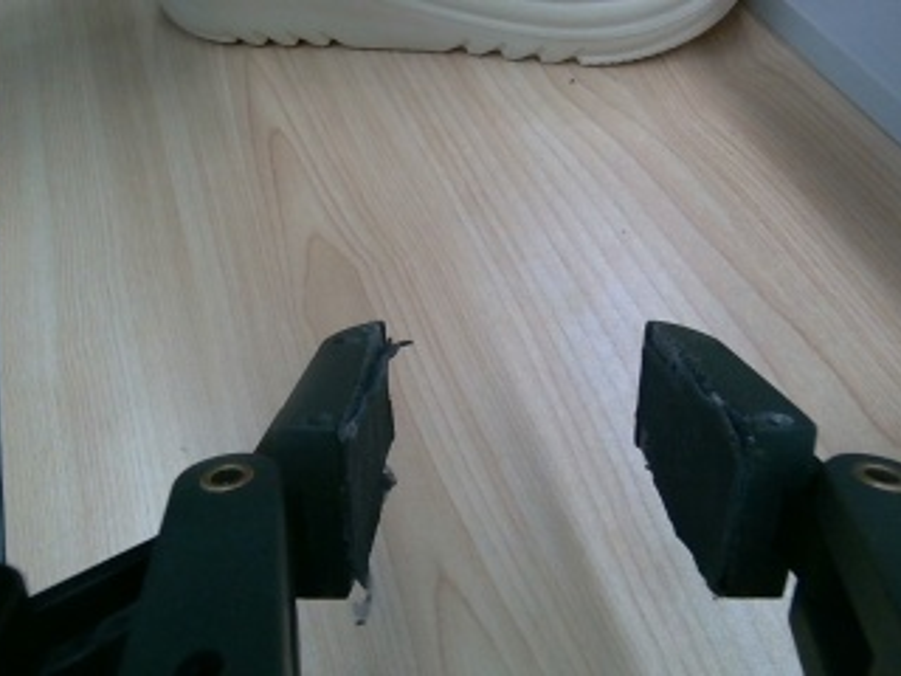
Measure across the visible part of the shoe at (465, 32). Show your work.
Physical size ≈ 22.6 cm
Opposite edges: (190, 32), (702, 32)
Size in pixels = 702 − 190 = 512 px
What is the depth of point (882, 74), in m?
0.204
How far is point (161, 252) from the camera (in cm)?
23.6
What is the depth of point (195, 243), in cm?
23.5
